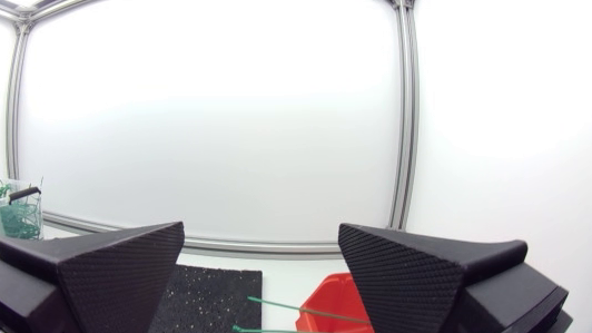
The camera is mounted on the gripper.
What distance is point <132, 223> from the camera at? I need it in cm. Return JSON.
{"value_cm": 60.6}
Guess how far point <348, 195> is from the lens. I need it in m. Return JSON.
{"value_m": 0.671}
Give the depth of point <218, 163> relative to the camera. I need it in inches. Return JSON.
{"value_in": 24.3}
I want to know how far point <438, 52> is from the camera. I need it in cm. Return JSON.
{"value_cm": 49.6}
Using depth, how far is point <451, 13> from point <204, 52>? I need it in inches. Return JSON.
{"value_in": 24.2}
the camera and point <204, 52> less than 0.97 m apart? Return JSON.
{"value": true}
